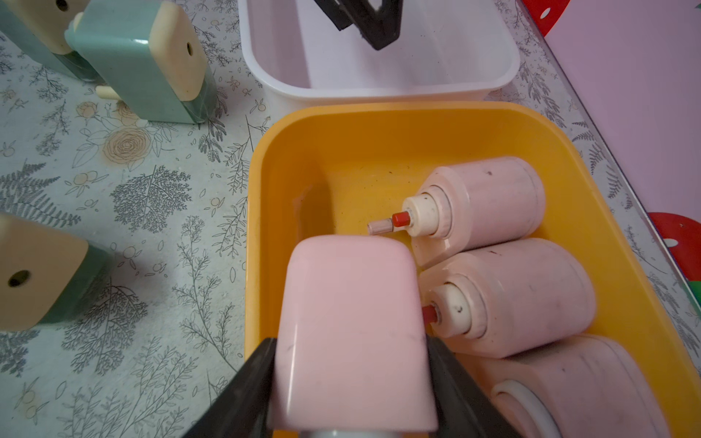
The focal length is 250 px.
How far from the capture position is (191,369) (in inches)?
6.83

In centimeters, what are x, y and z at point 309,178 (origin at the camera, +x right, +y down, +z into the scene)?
(-3.3, -3.1, 22.1)

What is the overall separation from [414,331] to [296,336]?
4.1cm

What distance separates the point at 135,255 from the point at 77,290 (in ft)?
0.13

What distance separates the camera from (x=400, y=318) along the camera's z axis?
8.7 centimetres

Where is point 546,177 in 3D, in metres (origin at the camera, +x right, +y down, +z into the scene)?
(0.168, -0.029, 0.206)

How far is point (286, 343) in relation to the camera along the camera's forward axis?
0.08 m

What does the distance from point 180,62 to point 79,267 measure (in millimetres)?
153

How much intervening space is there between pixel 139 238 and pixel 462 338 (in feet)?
0.82

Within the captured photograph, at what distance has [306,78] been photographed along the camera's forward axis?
11.04 inches

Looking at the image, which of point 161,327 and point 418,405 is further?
point 161,327

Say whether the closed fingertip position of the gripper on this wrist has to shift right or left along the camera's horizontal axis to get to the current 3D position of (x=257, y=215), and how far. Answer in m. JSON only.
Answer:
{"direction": "left", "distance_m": 0.052}

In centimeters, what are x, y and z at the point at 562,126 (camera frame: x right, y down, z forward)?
(27.0, -10.2, 30.6)

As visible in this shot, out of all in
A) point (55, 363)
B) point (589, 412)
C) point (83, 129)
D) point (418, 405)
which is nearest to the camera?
point (418, 405)

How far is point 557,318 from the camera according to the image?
4.93 inches

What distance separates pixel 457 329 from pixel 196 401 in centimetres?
17.7

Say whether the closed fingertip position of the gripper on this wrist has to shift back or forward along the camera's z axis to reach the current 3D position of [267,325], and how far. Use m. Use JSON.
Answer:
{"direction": "forward", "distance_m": 0.040}

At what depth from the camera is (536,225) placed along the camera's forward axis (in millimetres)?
156

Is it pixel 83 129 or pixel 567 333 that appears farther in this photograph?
pixel 83 129

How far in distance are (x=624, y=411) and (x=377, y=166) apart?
20.8cm

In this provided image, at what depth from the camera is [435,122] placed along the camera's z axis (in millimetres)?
202

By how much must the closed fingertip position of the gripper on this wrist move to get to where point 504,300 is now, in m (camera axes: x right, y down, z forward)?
(0.079, -0.011, 0.028)

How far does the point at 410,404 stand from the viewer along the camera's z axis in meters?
0.07

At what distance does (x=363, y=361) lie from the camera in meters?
0.08

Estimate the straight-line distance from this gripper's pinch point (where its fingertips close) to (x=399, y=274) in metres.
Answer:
0.04

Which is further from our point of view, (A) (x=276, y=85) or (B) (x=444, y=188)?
(A) (x=276, y=85)

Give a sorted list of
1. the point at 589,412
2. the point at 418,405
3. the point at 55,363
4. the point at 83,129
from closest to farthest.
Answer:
the point at 418,405 < the point at 589,412 < the point at 55,363 < the point at 83,129
